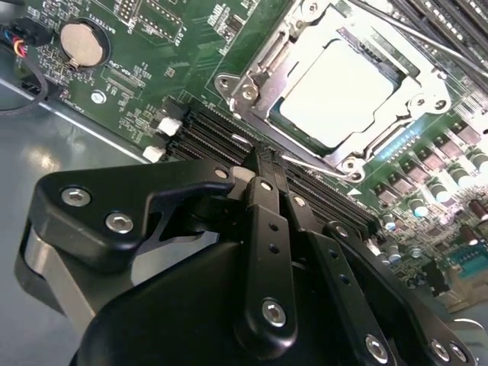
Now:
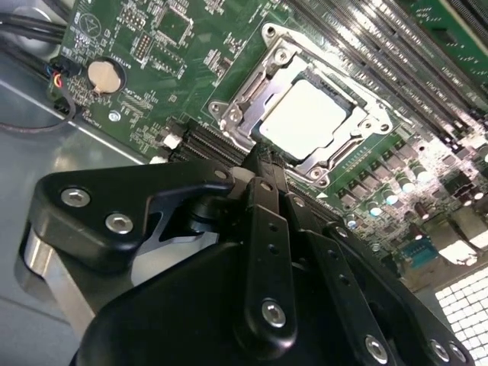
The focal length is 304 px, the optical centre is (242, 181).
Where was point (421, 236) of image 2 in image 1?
[476, 241]
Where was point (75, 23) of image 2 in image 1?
out of view
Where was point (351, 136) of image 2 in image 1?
[397, 116]
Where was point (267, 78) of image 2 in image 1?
[290, 40]
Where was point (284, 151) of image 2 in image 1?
[309, 137]
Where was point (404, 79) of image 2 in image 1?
[475, 36]
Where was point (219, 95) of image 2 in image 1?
[228, 66]
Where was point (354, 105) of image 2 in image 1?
[405, 75]
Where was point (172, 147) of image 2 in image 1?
[170, 134]
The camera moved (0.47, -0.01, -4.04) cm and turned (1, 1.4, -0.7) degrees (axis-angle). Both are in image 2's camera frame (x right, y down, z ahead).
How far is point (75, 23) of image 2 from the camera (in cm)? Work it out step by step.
Match in image 1: out of view, so can't triangulate
Estimated depth ≈ 17.1 cm
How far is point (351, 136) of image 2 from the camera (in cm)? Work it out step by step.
Match in image 1: (397, 116)
Lens distortion: small
With the camera's turn undone = (397, 116) rotated by (-1, -1.4, 0.7) degrees = (388, 124)
Shift in x = 388 - 351 = 37 px
Pixels from centre = 388 - 242 = 146 px
Depth = (focal length · move right - pixels from centre · move ahead) / shift = (304 · 0.47 - 146 · (-4.04)) / 37 = (142.88 - (-589.84)) / 37 = 732.72 / 37 = 19.8 cm
